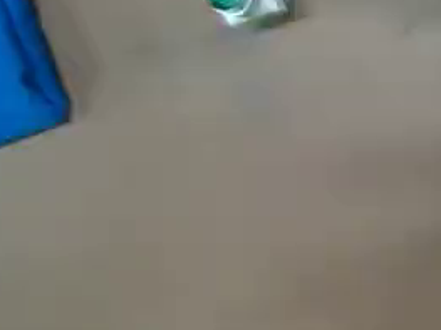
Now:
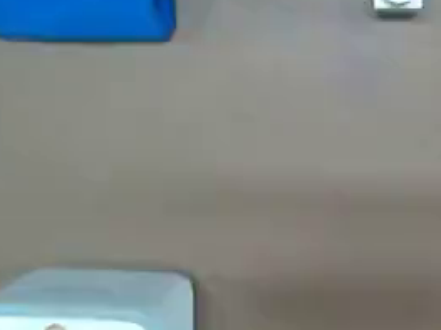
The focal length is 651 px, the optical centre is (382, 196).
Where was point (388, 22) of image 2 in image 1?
[268, 31]
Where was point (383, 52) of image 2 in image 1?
[275, 65]
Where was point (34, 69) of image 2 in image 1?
out of view
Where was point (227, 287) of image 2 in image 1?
out of view
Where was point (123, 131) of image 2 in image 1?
[59, 222]
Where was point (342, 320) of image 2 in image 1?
out of view
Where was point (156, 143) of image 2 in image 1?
[92, 225]
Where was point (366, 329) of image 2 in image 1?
out of view
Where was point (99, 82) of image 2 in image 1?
[22, 181]
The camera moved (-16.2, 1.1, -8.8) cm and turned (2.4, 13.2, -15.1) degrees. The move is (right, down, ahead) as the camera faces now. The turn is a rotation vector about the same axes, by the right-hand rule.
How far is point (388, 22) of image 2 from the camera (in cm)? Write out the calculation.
Match in image 1: (268, 31)
Lens distortion: small
With the camera's turn undone = (268, 31) rotated by (-2.4, -13.2, 15.1) degrees = (155, 5)
Disparity in x = 155 − 388 = -233 px
Pixels from centre = 155 − 382 = -227 px
Depth = (focal length × move right − pixels from centre × move ahead) / disparity = (651 × (-16.2) − (-227) × (-8.8)) / (-233) = (-10546.2 − 1997.6) / (-233) = -12543.8 / (-233) = 53.8 cm
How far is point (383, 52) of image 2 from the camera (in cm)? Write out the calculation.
Match in image 1: (275, 65)
Lens distortion: small
With the camera's turn undone = (275, 65) rotated by (-2.4, -13.2, 15.1) degrees = (153, 41)
Disparity in x = 153 − 383 = -230 px
Pixels from centre = 153 − 382 = -229 px
Depth = (focal length × move right − pixels from centre × move ahead) / disparity = (651 × (-16.2) − (-229) × (-8.8)) / (-230) = (-10546.2 − 2015.2) / (-230) = -12561.4 / (-230) = 54.6 cm
